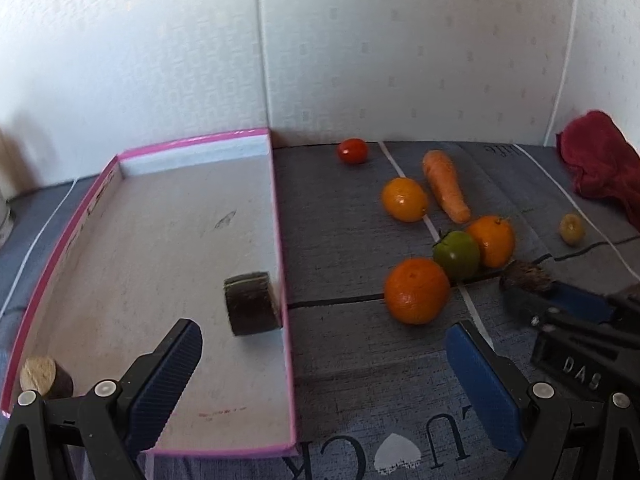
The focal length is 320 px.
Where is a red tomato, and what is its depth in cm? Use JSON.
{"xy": [353, 151], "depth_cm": 30.6}
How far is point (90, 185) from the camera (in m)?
0.310
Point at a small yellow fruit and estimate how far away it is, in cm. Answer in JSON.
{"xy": [572, 228], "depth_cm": 21.6}
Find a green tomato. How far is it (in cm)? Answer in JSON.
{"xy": [456, 253], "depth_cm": 19.0}
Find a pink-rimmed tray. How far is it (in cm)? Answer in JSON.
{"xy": [144, 243], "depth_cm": 23.5}
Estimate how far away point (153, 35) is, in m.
0.237
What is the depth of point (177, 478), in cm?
11.0
